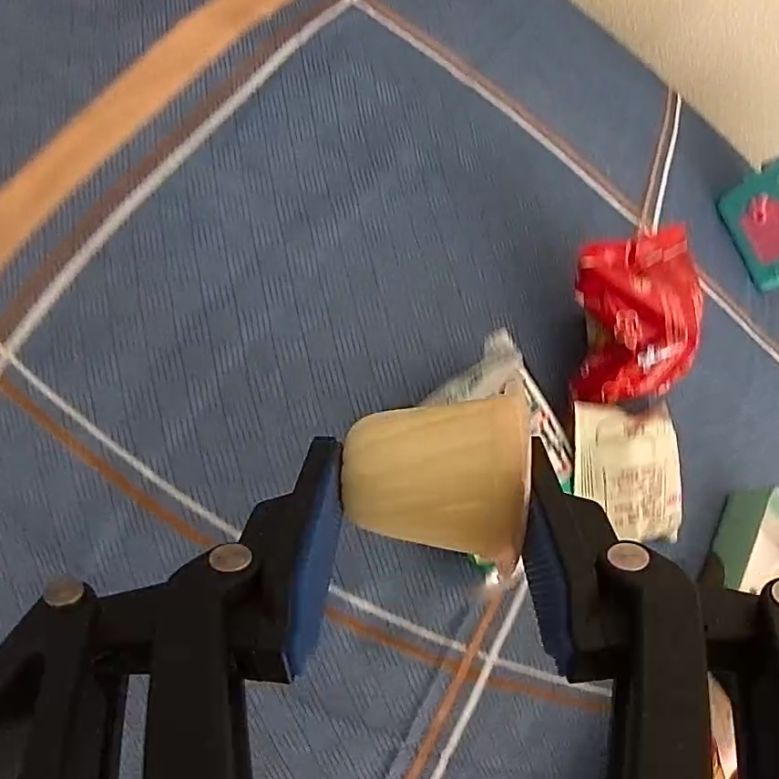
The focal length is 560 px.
Operator: Could you tell me the width of the jelly cup at (437, 479), in m? Use a full sentence.
Robot: A grasp on the jelly cup at (437, 479) requires a jaw opening of about 0.04 m.
Operator: What's the z-distance of the blue checked worktop at (149, 249) from the camera, in m? Use a full sentence.
Robot: From the lens, the blue checked worktop at (149, 249) is about 0.17 m away.
Operator: what depth is the jelly cup at (437, 479) at
Use m. Use a full sentence.
Robot: The jelly cup at (437, 479) has a depth from the camera of 0.10 m.
Operator: What is the true 3D distance from the blue checked worktop at (149, 249) to the jelly cup at (437, 479), in m? Use a full sentence.
Robot: The actual distance between the blue checked worktop at (149, 249) and the jelly cup at (437, 479) is close to 0.13 m.
